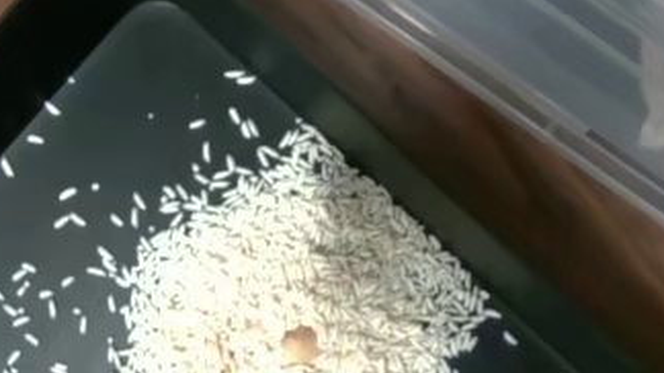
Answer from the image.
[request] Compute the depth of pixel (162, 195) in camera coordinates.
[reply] That's 23.4 cm.
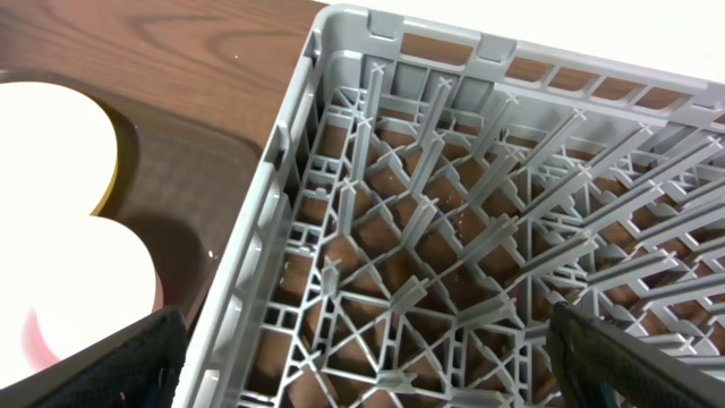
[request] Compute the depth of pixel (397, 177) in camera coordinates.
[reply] That's 34.1 cm.
